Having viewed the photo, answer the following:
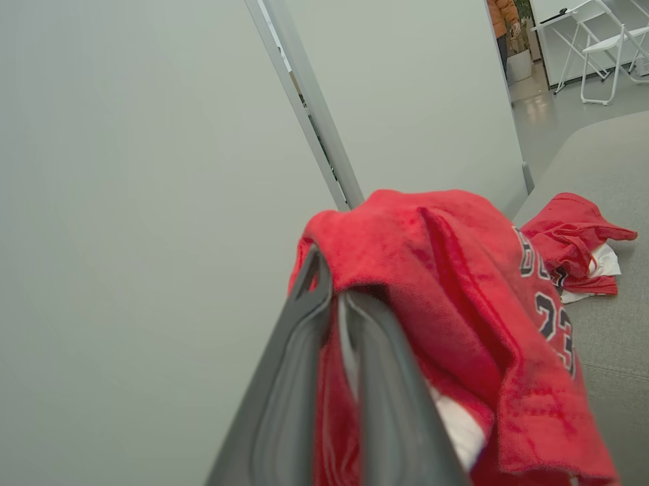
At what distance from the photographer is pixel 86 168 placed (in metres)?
0.437

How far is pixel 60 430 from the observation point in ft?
1.351

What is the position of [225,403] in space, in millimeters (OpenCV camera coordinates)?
(-171, 278, 555)

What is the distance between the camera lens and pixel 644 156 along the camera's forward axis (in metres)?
0.658

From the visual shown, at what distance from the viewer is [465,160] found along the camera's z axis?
1.025m

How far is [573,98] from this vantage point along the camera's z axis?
105.41 inches

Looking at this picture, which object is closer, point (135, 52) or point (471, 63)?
point (135, 52)

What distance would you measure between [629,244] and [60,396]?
2.736ft

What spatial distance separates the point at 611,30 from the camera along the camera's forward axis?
2382 mm

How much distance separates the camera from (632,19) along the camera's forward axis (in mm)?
2321

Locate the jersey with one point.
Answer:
[449,284]

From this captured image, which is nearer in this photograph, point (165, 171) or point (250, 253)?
point (165, 171)

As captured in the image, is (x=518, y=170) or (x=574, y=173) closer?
(x=574, y=173)

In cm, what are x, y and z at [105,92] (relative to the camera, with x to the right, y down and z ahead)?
(-30.1, -20.7, 45.0)

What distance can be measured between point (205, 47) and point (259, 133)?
0.157m

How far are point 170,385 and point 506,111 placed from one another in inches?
52.78

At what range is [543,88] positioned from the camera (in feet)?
10.708

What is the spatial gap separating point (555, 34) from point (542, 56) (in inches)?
8.83
